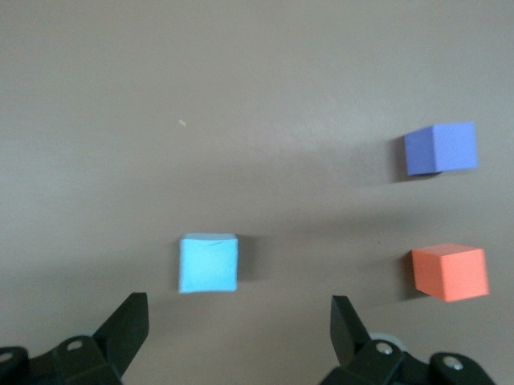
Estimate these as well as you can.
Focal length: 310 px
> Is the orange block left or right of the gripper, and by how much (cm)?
23.0 centimetres to the right, more or less.
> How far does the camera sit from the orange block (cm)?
About 35.5 centimetres.
